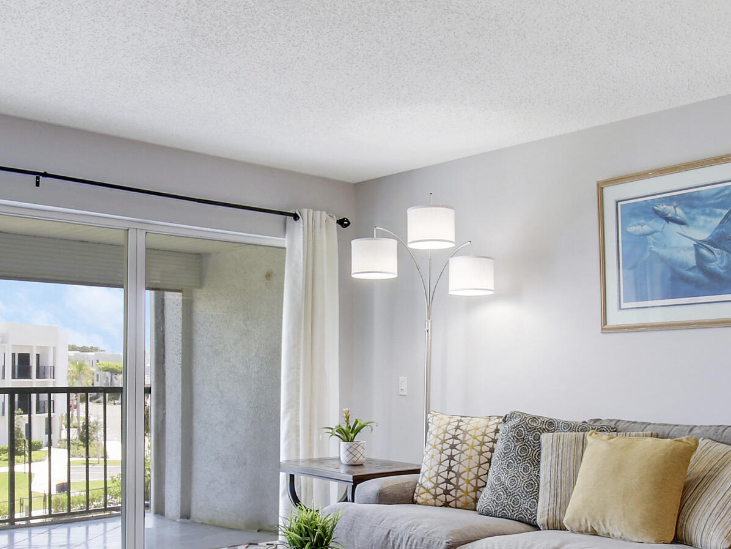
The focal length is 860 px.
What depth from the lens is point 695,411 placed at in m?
3.94

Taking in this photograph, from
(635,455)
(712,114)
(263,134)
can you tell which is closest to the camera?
(635,455)

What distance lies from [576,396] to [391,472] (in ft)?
3.43

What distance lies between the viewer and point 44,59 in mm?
3622

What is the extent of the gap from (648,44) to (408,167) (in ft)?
7.28

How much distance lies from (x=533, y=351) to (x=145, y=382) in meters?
2.14

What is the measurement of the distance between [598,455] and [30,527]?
2953 millimetres

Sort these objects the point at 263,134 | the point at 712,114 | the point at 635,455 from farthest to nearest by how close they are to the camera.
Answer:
the point at 263,134 → the point at 712,114 → the point at 635,455

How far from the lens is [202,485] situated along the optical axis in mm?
5010

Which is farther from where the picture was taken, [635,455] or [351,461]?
[351,461]

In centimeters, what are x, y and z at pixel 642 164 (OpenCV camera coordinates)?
(133, -51, 427)

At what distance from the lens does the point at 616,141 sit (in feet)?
14.4

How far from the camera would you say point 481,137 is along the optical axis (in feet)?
15.5

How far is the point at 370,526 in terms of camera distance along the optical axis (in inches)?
151

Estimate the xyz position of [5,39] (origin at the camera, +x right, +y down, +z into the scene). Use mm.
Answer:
(-1371, -876, 3410)

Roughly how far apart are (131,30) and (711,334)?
2768mm

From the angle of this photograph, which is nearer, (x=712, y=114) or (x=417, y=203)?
(x=712, y=114)

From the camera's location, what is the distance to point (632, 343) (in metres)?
4.22

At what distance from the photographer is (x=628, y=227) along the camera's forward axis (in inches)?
168

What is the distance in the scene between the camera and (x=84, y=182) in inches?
182

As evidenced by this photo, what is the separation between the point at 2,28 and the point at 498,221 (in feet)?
8.91

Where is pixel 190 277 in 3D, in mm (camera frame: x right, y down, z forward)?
(-1031, 36, 5100)

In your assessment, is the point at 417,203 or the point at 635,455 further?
the point at 417,203
